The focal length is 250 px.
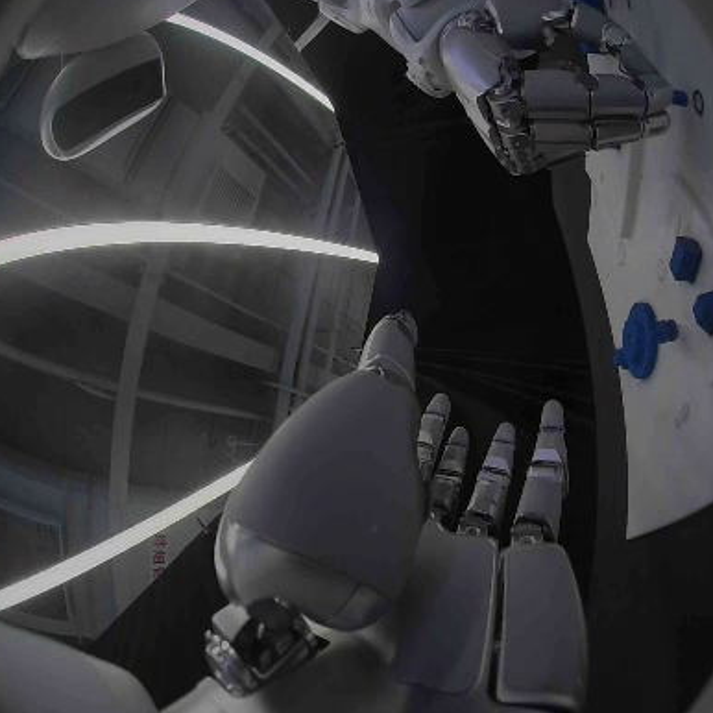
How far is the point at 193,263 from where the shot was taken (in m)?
1.821

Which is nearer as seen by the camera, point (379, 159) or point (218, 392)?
point (379, 159)

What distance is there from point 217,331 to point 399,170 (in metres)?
1.782

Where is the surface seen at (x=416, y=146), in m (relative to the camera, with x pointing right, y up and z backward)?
(0.309, 0.888, -1.124)

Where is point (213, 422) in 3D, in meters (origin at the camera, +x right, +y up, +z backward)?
(-1.398, -0.504, -2.181)

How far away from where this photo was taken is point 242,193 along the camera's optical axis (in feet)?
7.235

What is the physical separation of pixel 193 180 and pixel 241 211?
0.552 meters

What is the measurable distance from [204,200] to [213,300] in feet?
2.503

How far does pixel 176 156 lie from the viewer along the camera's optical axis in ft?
5.313

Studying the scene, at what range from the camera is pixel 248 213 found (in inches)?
90.07

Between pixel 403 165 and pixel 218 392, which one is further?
pixel 218 392

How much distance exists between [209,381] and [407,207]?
6.623 feet

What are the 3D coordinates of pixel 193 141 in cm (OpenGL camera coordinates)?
(-150.0, 157.3, -168.8)

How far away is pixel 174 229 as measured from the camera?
43.47 inches

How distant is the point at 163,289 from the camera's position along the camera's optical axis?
5.404ft

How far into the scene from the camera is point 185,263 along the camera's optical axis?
177.0cm

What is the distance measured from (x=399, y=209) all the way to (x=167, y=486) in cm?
269.4

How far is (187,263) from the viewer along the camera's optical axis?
1.784 m

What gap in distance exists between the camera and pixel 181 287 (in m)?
1.777

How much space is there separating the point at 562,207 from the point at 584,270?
194 mm
